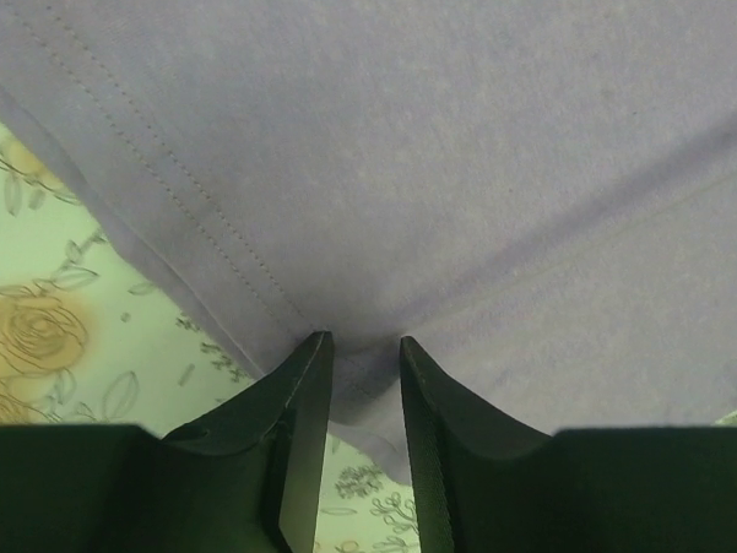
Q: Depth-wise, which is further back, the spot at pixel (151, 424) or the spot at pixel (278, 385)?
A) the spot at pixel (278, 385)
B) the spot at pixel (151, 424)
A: B
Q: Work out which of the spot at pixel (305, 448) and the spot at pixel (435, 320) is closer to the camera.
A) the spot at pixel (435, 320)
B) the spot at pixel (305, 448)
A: B
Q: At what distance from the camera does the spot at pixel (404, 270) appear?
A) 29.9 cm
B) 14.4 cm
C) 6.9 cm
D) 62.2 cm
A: B
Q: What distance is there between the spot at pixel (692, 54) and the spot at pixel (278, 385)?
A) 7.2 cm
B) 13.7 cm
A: B
